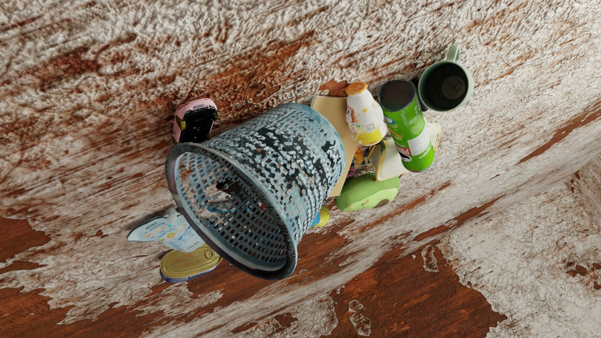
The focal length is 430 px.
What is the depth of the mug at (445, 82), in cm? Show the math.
Edge pixels: (451, 45), (451, 110)
Actual size across the line of sight ≈ 11.3 cm
Size in the image = 110 - 45 = 65 px
Distance from the camera = focal length · actual size / size in the image = 430 · 11.3 / 65 = 74.8 cm
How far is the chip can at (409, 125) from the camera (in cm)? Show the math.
Edge pixels: (392, 80), (420, 172)
Actual size across the line of sight ≈ 18.3 cm
Size in the image = √((420 - 392)² + (172 - 80)²) = 96 px
Distance from the camera = focal length · actual size / size in the image = 430 · 18.3 / 96 = 82.0 cm
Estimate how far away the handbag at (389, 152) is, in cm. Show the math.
Edge pixels: (367, 165), (440, 126)
Actual size across the line of sight ≈ 18.5 cm
Size in the image = √((440 - 367)² + (165 - 126)²) = 83 px
Distance from the camera = focal length · actual size / size in the image = 430 · 18.5 / 83 = 95.8 cm
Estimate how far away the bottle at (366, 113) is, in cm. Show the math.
Edge pixels: (353, 82), (374, 144)
Actual size across the line of sight ≈ 11.1 cm
Size in the image = √((374 - 353)² + (144 - 82)²) = 65 px
Distance from the camera = focal length · actual size / size in the image = 430 · 11.1 / 65 = 73.4 cm
